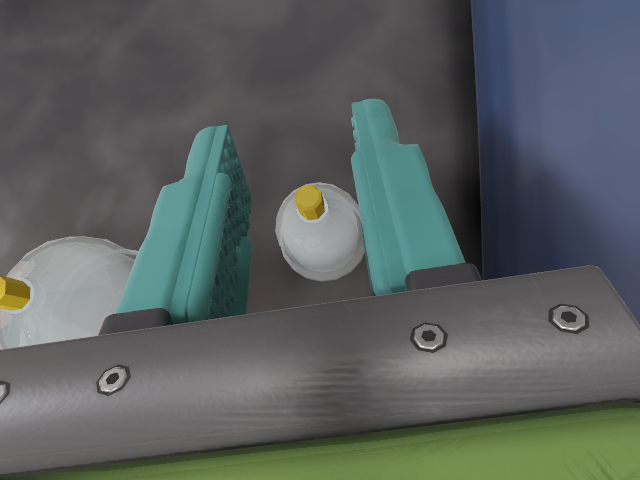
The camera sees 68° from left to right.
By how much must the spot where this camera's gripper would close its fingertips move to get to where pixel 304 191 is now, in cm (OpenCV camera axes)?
(0.2, 1.1, 1.6)

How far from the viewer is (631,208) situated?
12.4cm

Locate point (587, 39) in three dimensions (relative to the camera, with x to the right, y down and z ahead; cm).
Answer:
(7.9, -5.9, 14.0)

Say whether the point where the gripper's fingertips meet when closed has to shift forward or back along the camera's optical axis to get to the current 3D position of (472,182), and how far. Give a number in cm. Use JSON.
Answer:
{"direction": "forward", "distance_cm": 6.6}

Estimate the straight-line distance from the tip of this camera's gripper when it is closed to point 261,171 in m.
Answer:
0.08

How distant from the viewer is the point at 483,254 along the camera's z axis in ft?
0.55

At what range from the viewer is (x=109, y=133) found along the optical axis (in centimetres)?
24.6

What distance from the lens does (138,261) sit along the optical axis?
0.10 metres

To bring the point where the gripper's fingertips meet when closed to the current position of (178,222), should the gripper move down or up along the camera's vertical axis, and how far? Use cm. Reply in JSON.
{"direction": "down", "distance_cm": 2.4}

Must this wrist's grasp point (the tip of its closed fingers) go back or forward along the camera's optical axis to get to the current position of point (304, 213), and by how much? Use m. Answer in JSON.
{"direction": "forward", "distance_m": 0.019}

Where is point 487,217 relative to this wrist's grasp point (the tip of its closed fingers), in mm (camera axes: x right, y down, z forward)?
(65, 20, 15)

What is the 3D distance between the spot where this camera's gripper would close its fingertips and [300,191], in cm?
1.9

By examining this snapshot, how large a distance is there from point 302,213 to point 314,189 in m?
0.01

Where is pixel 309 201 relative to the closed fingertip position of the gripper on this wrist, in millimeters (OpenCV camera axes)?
(3, 14, 15)

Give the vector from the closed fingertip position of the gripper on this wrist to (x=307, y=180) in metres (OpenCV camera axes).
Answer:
(0.001, -0.001, 0.076)

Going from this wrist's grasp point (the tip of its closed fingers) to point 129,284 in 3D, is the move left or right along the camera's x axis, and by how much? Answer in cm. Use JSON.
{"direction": "left", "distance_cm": 3.1}

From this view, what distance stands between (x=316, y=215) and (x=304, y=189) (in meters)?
0.01

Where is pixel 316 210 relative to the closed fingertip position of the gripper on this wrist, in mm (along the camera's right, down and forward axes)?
(6, 17, 17)

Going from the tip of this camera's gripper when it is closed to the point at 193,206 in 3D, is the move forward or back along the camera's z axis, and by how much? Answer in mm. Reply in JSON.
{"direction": "back", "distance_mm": 40}
